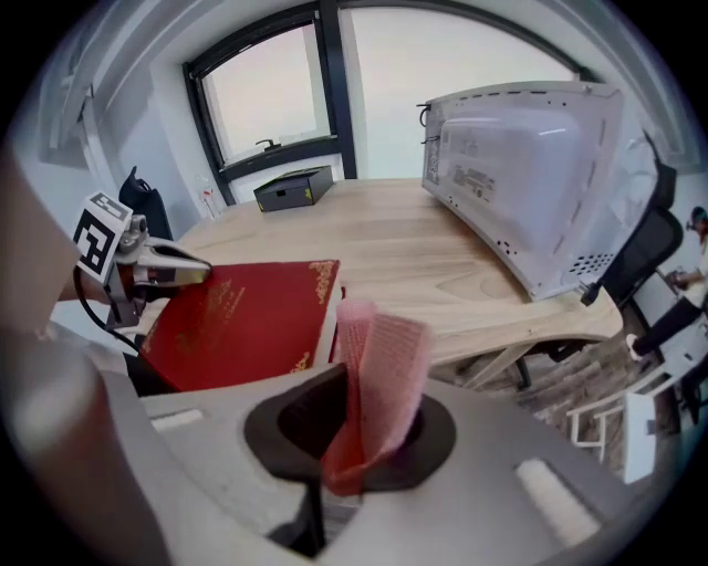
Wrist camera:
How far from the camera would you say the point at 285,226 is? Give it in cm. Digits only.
40
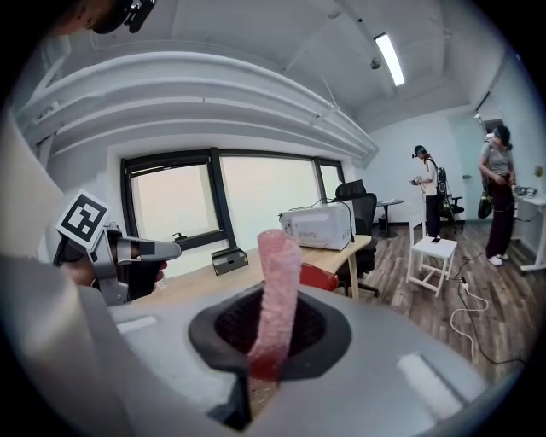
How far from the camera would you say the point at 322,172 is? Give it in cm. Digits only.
236
